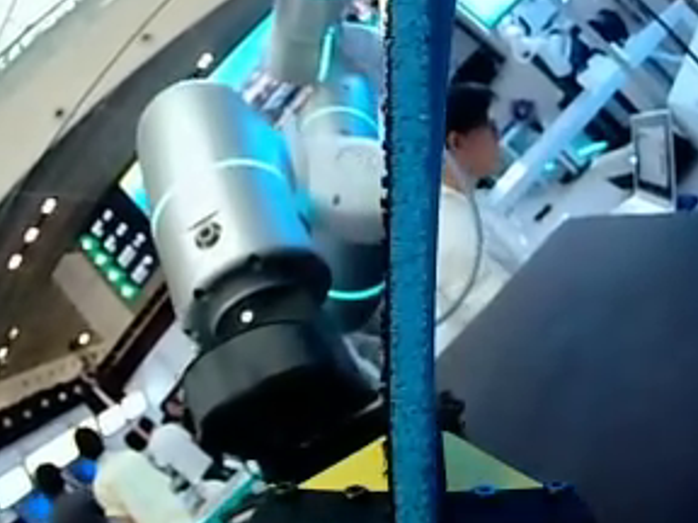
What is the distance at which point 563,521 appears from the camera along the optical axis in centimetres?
7.0

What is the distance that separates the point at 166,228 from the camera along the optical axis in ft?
0.947

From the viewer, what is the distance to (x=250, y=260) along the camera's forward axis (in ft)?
0.861

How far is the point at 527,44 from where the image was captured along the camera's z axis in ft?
7.705

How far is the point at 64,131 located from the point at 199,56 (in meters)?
1.877

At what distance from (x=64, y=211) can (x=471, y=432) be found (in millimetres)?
6728

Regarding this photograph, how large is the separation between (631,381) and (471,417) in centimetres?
28.0

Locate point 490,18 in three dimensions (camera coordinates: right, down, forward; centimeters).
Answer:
(36.5, -65.4, 122.5)

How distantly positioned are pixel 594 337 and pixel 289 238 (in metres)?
0.386

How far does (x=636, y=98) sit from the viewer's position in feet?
9.053

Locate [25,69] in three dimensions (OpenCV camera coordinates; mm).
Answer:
(-3489, -1931, 4346)

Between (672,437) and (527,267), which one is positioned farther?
(527,267)

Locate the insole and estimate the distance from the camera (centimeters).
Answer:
[427,131], 6.6 centimeters

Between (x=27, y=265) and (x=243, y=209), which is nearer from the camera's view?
(x=243, y=209)

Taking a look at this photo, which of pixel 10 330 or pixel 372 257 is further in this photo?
pixel 10 330

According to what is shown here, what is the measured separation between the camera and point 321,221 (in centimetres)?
35.3

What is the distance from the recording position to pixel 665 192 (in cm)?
106.5

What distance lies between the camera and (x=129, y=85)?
5.371 meters
